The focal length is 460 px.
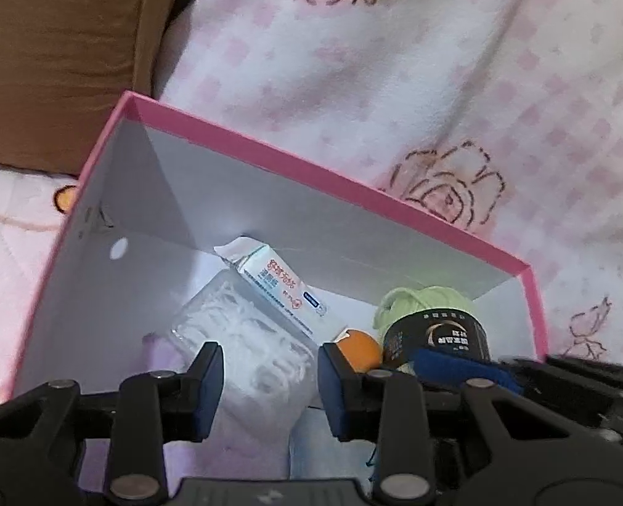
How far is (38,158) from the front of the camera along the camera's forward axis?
9.49 inches

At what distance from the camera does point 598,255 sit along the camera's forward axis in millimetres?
343

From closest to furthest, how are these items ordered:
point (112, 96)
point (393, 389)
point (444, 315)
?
point (393, 389) < point (112, 96) < point (444, 315)

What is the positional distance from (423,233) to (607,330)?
0.813 ft

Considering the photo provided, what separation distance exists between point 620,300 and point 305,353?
1.007 feet

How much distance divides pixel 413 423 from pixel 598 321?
0.375 meters

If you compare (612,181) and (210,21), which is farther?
(612,181)

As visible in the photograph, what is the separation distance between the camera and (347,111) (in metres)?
0.263

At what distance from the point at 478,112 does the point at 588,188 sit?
118 mm

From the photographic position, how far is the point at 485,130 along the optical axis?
0.918 ft

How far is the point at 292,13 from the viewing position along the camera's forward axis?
9.13 inches

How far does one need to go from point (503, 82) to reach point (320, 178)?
137 mm

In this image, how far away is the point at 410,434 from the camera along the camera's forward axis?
0.077m

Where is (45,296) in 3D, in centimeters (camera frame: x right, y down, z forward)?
(-9.7, 1.6, 14.7)

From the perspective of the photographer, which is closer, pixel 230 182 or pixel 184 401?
pixel 184 401

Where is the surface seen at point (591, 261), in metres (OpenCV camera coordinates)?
(0.244, 0.008, 0.345)

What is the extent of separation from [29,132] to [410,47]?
22.5cm

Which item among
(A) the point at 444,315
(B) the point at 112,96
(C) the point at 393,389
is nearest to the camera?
(C) the point at 393,389

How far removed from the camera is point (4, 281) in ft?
0.723

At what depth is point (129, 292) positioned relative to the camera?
0.864 ft

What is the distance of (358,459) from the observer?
26.4 centimetres

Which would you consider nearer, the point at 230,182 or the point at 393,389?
the point at 393,389

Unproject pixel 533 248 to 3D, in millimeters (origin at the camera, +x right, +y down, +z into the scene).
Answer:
(177, -3, 335)
